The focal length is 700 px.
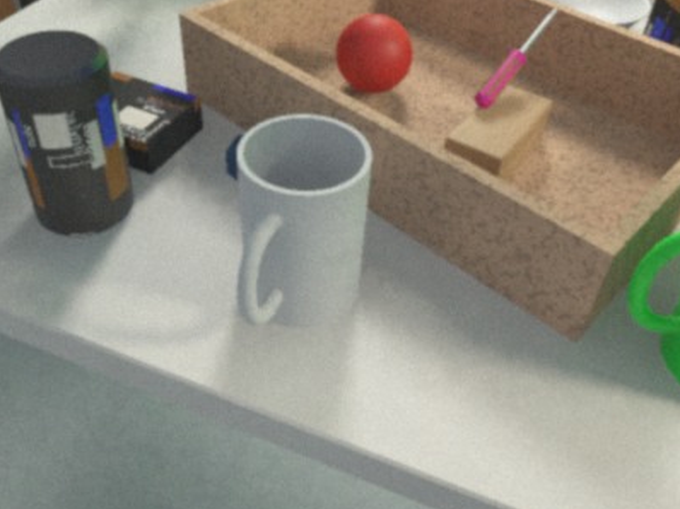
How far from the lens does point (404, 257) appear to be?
470mm

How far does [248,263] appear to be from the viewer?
1.139ft

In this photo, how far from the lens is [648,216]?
39.8cm

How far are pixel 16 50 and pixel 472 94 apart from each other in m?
0.377

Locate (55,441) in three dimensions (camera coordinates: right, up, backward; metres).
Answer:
(-0.432, -0.283, -1.079)

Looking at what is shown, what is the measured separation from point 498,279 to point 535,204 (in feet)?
0.211

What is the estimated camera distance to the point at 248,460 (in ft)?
3.525

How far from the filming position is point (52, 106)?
39.1cm

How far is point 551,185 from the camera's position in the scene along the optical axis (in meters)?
0.529

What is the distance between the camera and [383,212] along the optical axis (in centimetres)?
49.2

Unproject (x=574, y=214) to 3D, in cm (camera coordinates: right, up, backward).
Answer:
(17.1, 3.0, -50.6)

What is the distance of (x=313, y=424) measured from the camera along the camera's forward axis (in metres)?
0.378

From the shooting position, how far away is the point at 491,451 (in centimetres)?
37.2

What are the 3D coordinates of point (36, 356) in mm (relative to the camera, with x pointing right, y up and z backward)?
(-511, -170, -1186)
